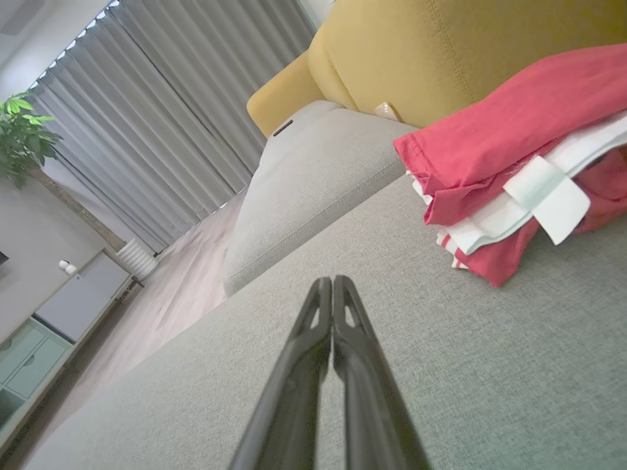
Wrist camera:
Between the spot at pixel x=270, y=44 and the spot at pixel x=383, y=103, the more distant from the lens is the spot at pixel x=270, y=44.
The distance from the camera to the spot at pixel x=206, y=267 is 2.22 m.
The range from the camera to the spot at pixel x=339, y=34 is 1.07 m.
From where the picture was taken, the spot at pixel x=150, y=68 is about 3.40 m away.
The spot at pixel x=150, y=68 lies at a distance from the spot at pixel x=219, y=31 of about 0.79 m.
